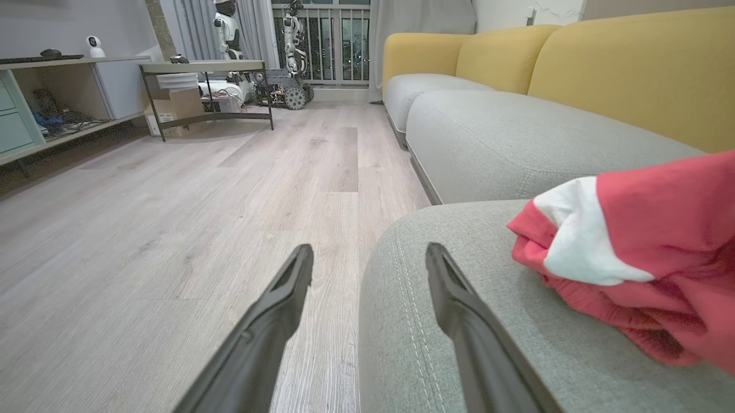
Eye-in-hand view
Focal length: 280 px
Q1. From the camera, how far is the surface at (652,70)? Reply in plain English.
A1. 0.81 m or so.

Q2. What's the distance from my viewpoint to the surface at (332,173)? Reply in plain English.
A2. It's roughly 1.39 m from the lens.

Q3. Which one's nearer, the surface at (209,115) or the surface at (297,38)? Reply in plain English.
A3. Going with the surface at (209,115).

Q4. How far away from the viewer does the surface at (536,22) sit? Reply in plain English.
A4. The depth is 1.83 m.

Q5. How far back from the lens is the surface at (486,122)? Reply in plain English.
A5. Maybe 0.79 m.

Q6. What's the range from the camera to the surface at (591,67)? Reply in plain English.
A6. It's 1.04 m away.

